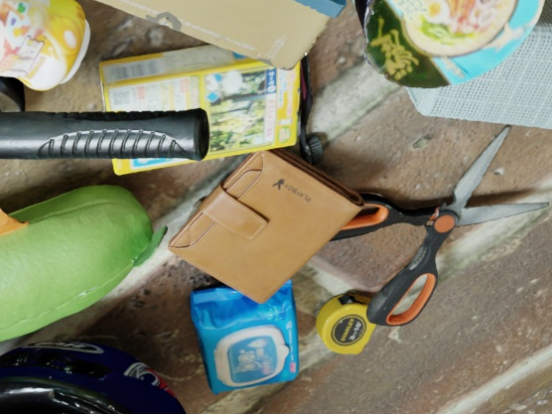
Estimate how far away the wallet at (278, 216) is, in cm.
73.9
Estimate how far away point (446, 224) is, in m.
0.79
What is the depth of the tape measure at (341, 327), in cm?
87.4
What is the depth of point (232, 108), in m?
0.64
